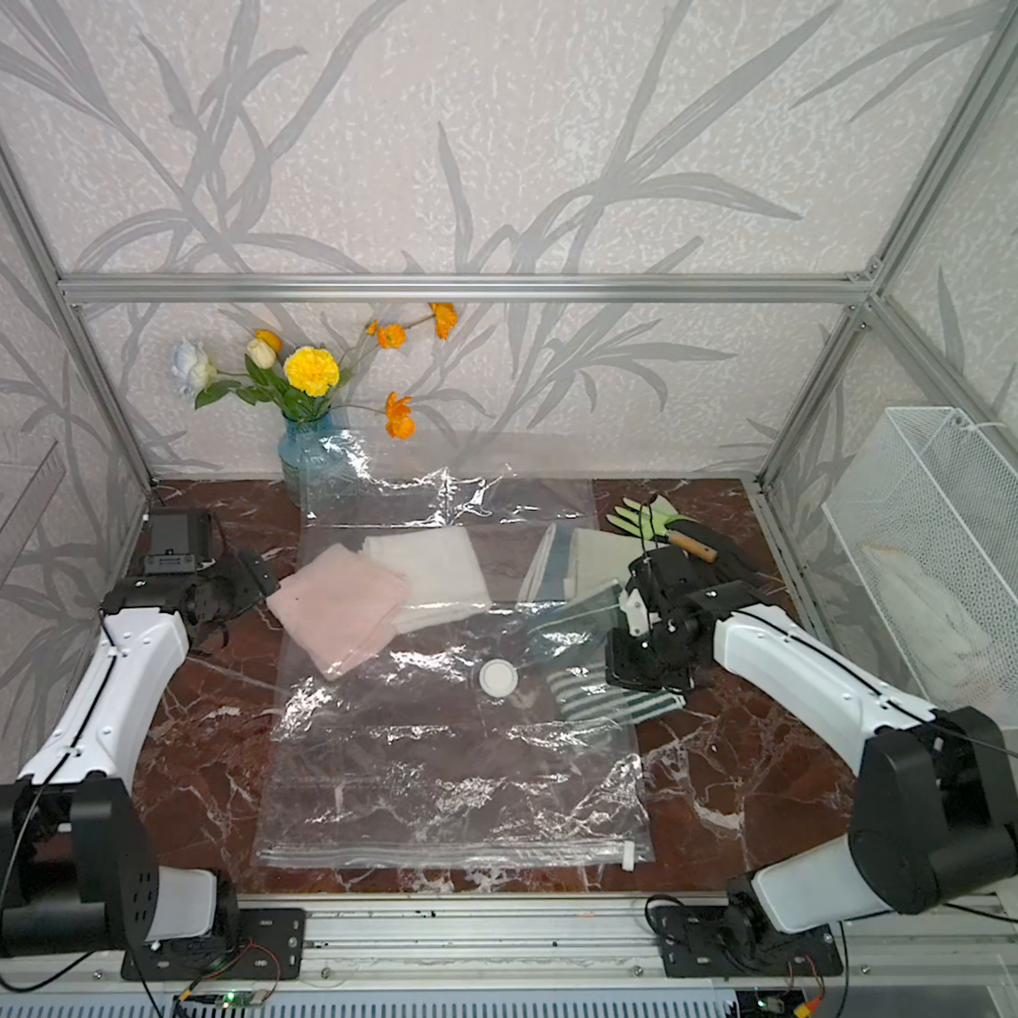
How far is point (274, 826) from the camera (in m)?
0.832
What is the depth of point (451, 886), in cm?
79.3
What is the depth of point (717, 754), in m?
0.900
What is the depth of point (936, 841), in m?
0.438
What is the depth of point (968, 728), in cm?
45.2
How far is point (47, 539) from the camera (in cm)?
97.7
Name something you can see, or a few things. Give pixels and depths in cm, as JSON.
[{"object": "white cloth in basket", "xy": [954, 657], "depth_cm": 75.1}]
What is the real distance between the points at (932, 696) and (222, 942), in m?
0.818
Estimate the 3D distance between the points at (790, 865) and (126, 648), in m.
0.623
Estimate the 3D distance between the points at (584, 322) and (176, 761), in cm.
88.8
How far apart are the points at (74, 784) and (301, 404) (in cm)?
70.8
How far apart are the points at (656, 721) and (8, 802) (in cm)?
78.4
